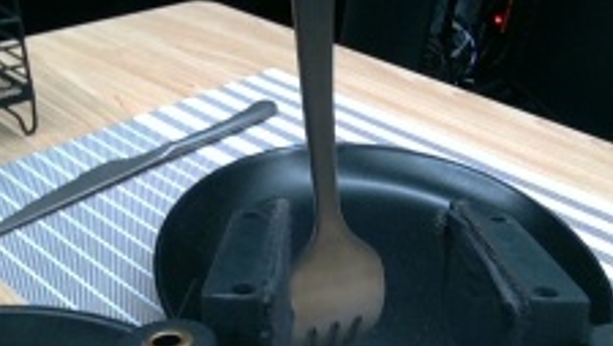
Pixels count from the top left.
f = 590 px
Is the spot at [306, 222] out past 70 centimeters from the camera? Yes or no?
no

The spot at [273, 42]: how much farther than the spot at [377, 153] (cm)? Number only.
23.2

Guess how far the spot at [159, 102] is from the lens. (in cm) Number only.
45.7

